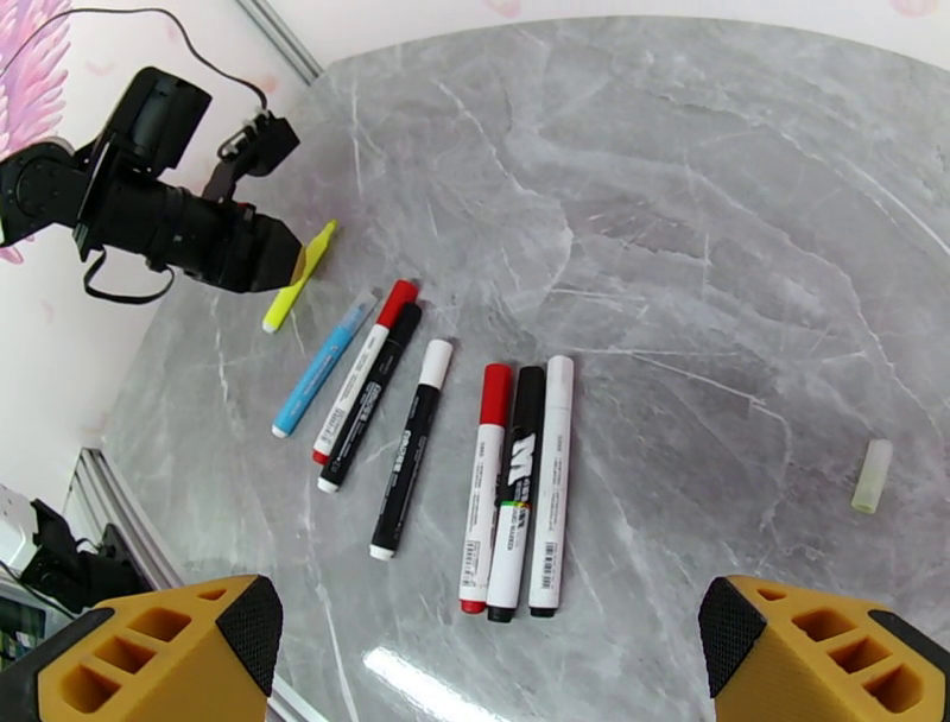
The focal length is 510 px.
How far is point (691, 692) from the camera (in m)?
0.192
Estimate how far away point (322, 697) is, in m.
0.265
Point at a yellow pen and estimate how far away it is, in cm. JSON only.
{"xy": [318, 246], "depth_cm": 44.0}
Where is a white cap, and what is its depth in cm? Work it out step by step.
Location: (437, 359)
Opposite edges: (429, 385), (442, 339)
Apparent size = √((442 - 429)² + (385 - 339)²) = 48 px
Actual size ≈ 3.1 cm
Depth = focal length · actual size / apparent size = 510 · 3.1 / 48 = 32.9 cm
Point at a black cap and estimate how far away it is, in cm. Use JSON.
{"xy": [502, 615], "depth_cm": 23.8}
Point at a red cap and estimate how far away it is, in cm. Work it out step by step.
Location: (496, 392)
Opposite edges: (493, 423), (499, 363)
Apparent size = √((499 - 493)² + (423 - 363)²) = 60 px
Actual size ≈ 3.7 cm
Depth = focal length · actual size / apparent size = 510 · 3.7 / 60 = 31.4 cm
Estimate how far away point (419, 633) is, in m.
0.263
